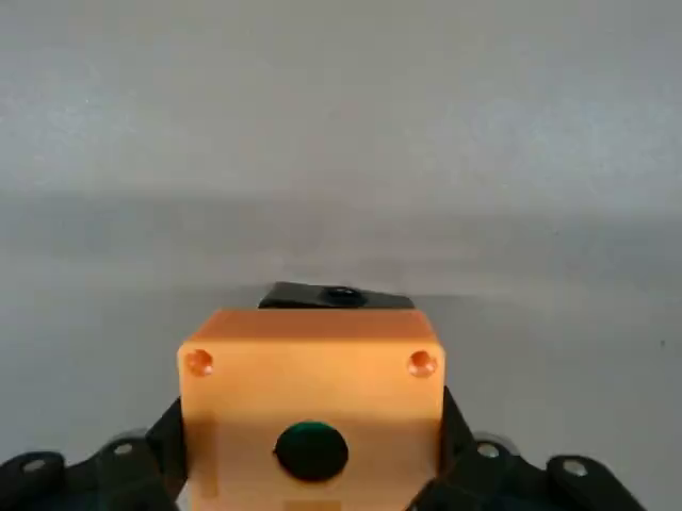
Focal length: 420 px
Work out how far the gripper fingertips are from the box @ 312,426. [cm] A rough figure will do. About 4 cm
